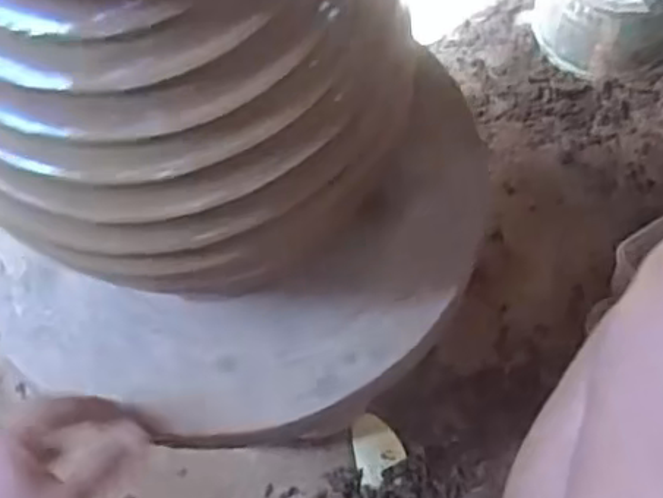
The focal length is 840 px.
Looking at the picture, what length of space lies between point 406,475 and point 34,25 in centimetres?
55.6

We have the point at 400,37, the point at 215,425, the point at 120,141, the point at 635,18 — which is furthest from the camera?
the point at 635,18

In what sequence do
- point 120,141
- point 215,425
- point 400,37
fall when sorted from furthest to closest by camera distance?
point 215,425 > point 400,37 > point 120,141

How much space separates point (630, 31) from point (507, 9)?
18.2 cm

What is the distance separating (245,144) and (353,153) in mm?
67

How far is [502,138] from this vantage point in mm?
982

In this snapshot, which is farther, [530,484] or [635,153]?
[635,153]

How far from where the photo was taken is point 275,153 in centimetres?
45.4

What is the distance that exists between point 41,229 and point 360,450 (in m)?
0.452

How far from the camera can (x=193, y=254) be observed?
1.611ft

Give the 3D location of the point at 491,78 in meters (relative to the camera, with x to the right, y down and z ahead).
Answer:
(0.195, -0.208, 1.017)

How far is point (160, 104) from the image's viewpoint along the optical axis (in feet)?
1.410

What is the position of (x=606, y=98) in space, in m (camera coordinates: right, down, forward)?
(0.324, -0.177, 0.969)

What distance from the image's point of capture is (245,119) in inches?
17.27

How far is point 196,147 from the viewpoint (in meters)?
0.443

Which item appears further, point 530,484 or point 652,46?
point 652,46

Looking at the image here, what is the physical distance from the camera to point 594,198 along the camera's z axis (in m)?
0.919

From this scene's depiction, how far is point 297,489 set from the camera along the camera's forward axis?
32.08 inches

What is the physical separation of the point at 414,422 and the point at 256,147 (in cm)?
46.8

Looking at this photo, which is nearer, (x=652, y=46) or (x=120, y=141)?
(x=120, y=141)

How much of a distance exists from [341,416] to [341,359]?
251mm

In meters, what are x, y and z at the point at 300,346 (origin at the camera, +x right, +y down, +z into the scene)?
(-0.021, 0.070, 0.601)

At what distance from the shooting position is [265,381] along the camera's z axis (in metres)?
0.595
